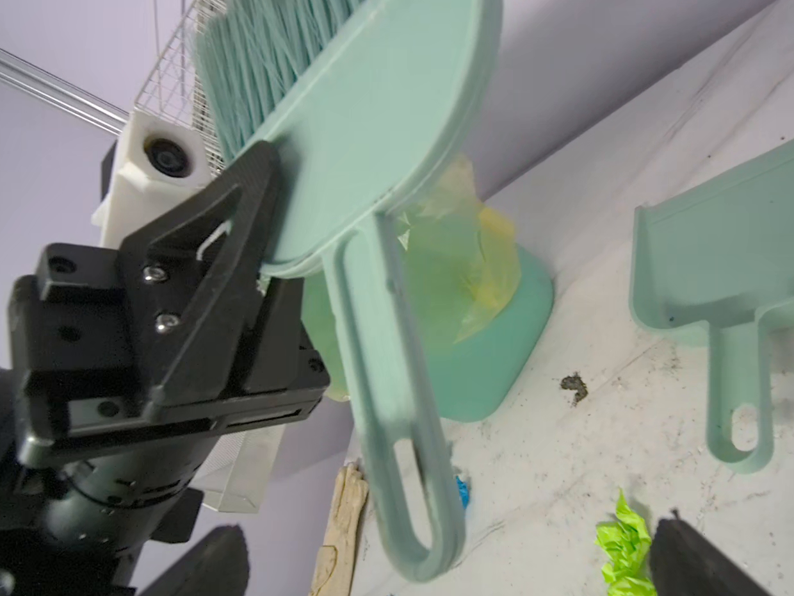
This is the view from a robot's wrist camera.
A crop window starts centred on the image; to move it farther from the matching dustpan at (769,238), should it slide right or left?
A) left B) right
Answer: A
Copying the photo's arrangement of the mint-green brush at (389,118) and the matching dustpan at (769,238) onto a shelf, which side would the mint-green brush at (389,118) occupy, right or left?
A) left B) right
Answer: A
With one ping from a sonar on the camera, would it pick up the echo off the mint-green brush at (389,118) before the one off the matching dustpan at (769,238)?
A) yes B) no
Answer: A
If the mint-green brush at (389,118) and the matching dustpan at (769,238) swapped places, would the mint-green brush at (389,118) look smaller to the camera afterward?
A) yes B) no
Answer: A
